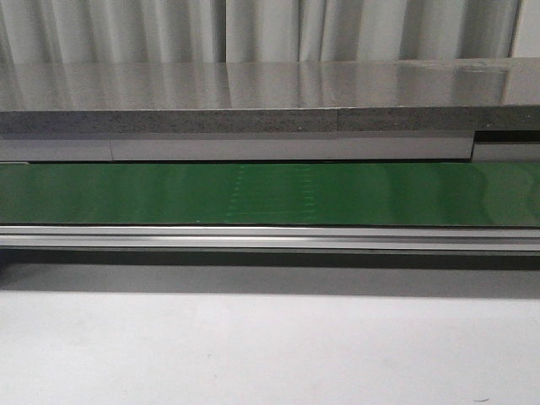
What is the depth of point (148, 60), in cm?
132.8
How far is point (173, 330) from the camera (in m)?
0.338
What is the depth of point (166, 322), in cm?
34.5
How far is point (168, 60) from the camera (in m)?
1.244
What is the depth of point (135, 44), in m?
1.271
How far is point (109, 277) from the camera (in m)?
0.407
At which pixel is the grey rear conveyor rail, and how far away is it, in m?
(509, 146), 0.669 m
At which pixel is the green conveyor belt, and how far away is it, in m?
(360, 193), 0.405 m
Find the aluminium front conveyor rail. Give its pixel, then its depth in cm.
(12, 236), 37.4 cm
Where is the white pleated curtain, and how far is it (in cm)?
(32, 31), 126.0 cm
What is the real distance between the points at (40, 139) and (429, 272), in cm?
63.8
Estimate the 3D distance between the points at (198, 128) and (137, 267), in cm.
30.9
